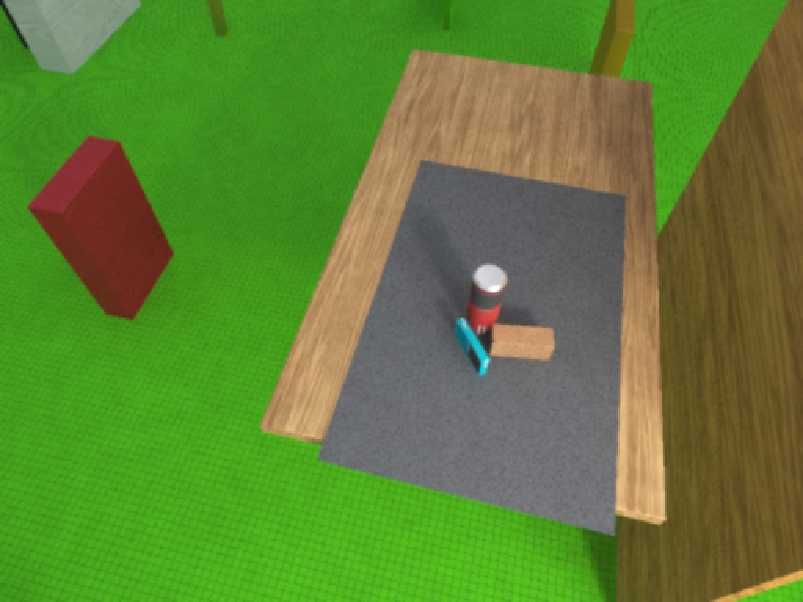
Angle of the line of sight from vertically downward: 36°
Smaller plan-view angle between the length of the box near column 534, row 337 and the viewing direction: 86°
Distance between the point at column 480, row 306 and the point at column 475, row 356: 0.08 metres
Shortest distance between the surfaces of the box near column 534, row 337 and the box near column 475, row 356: 0.02 metres
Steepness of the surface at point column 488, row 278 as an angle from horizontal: 2°
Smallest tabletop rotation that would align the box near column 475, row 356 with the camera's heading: 25°
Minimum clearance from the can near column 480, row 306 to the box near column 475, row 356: 0.01 metres
